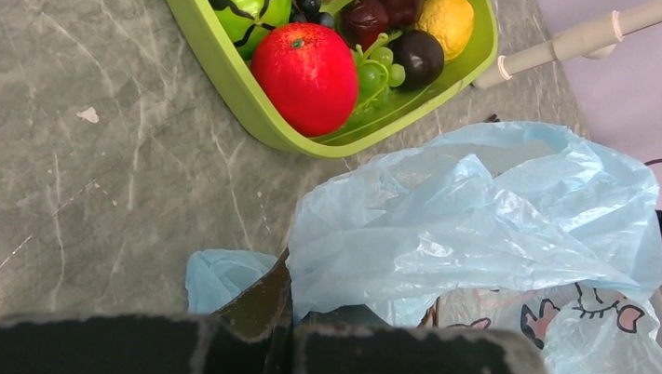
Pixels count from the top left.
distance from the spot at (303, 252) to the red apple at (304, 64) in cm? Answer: 17.8
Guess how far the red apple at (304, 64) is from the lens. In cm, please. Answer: 26.2
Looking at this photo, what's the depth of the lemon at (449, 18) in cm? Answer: 44.0
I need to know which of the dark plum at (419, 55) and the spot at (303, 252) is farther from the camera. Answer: dark plum at (419, 55)
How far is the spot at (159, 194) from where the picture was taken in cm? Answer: 29.1
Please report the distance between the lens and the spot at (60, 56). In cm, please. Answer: 26.7
